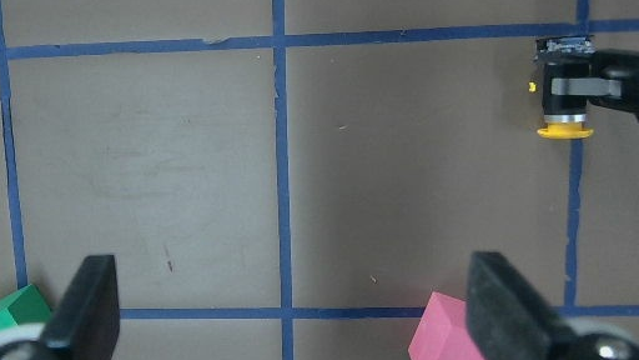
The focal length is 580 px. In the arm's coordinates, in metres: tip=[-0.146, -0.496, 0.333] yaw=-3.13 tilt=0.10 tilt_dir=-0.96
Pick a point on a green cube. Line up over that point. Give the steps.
Green cube: pixel (24, 305)
Where the gripper would land: (296, 121)
Gap right in the picture: about -0.238 m
Gap up in the picture: about -0.156 m
Picture right, in the arm's axes = (cos(yaw), sin(yaw)) = (cos(-3.13), sin(-3.13)) = (-1.000, -0.012)
Picture up, in the arm's axes = (-sin(yaw), cos(yaw)) = (0.012, -1.000)
Move = gap right * picture right + gap up * picture up = -0.238 * (-1.000, -0.012) + (-0.156) * (0.012, -1.000) = (0.236, 0.159) m
New position = tip + move = (-0.146, -0.496) + (0.236, 0.159) = (0.090, -0.337) m
Distance to move = sqrt(0.236^2 + 0.159^2) = 0.285 m
Lined up before the move (within 0.02 m)? 0.285 >= 0.02, so no
